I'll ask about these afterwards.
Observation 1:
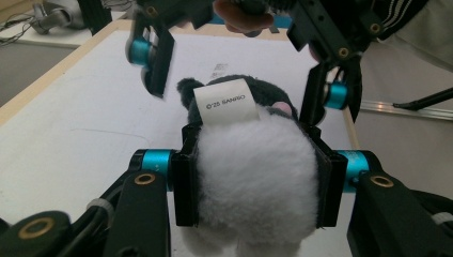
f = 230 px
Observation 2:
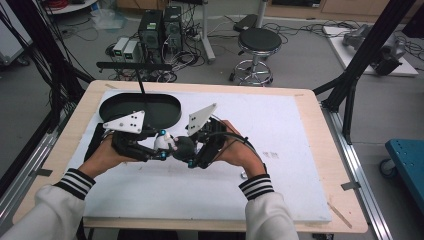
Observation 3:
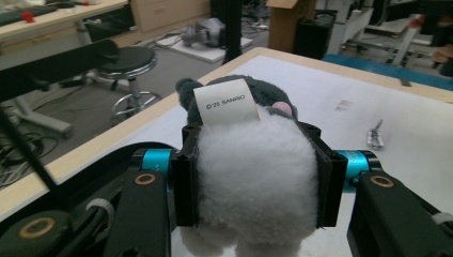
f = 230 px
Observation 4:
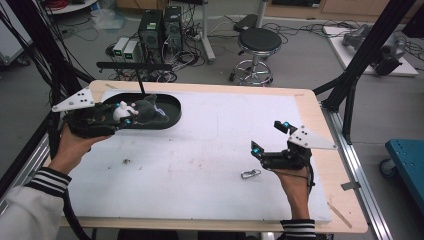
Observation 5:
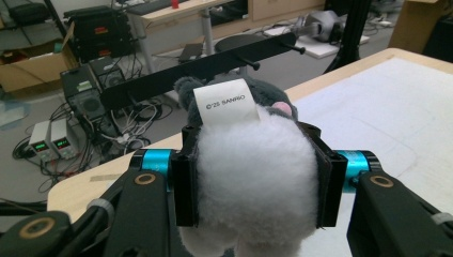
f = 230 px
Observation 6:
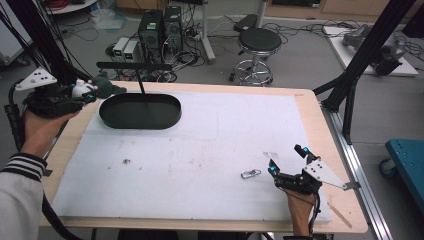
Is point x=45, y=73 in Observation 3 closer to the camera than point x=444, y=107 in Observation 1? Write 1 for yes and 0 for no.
1
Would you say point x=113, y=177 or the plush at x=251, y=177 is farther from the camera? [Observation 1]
point x=113, y=177
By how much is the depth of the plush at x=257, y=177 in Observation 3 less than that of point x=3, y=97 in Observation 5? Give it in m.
1.901 m
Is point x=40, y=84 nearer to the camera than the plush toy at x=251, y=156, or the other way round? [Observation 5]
the plush toy at x=251, y=156
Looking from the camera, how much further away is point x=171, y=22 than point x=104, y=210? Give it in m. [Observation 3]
approximately 2.838 m
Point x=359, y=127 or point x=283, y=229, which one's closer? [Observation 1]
point x=283, y=229
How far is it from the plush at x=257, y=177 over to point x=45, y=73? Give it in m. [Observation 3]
approximately 0.245 m
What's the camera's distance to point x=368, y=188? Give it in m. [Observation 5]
approximately 0.065 m
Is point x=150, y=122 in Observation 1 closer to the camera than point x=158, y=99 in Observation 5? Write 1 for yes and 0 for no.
1
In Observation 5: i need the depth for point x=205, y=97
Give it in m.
approximately 0.087 m
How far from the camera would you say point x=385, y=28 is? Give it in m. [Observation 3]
approximately 2.689 m
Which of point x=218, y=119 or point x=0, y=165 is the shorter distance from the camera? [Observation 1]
point x=218, y=119
